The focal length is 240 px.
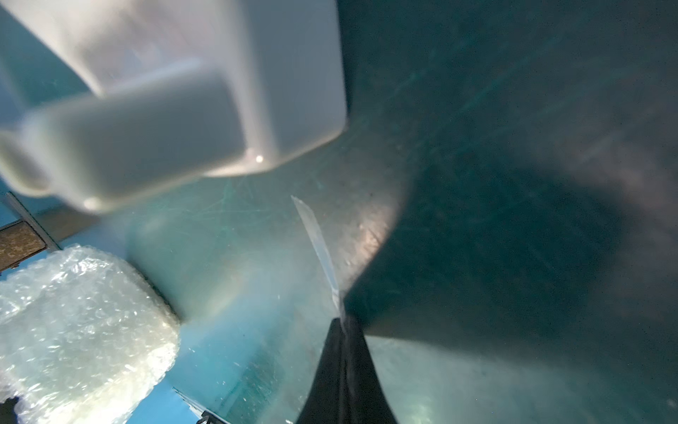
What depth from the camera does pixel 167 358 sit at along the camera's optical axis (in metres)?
0.214

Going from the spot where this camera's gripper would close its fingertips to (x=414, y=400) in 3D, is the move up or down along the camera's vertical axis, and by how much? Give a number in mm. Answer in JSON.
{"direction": "down", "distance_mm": 26}

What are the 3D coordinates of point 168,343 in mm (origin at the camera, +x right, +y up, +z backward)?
(-150, -113, -211)

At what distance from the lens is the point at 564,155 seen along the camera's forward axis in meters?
0.043

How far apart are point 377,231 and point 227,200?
0.063 metres

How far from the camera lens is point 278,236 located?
92 millimetres

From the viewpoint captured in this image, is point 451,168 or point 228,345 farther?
point 228,345

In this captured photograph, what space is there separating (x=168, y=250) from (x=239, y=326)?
0.212 feet

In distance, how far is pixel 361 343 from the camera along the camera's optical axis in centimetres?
7.8

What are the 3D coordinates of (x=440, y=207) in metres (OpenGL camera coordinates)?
(0.025, 0.000, -0.057)

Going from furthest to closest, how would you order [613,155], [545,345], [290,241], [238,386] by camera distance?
[238,386]
[290,241]
[545,345]
[613,155]

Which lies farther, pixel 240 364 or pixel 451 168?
pixel 240 364

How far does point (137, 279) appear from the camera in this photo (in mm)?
210

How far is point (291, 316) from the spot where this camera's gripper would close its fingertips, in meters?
0.032

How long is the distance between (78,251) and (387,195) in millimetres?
264

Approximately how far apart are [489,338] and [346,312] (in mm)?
48

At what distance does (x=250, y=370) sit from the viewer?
0.190 metres

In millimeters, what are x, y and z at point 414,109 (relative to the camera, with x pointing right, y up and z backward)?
(16, 19, -49)

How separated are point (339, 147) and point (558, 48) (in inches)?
1.67

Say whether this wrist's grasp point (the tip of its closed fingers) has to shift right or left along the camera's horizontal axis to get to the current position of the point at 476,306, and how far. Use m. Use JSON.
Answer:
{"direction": "right", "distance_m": 0.038}

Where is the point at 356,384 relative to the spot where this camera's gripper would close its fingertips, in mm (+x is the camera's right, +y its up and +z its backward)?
(5, 6, 31)

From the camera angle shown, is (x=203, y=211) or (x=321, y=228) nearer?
(x=321, y=228)

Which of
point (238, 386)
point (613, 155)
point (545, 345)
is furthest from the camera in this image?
point (238, 386)

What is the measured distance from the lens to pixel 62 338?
0.167m

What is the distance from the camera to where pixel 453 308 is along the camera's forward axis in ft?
0.227

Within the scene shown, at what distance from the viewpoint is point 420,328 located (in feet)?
0.260

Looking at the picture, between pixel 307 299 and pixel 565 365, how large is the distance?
0.273 ft
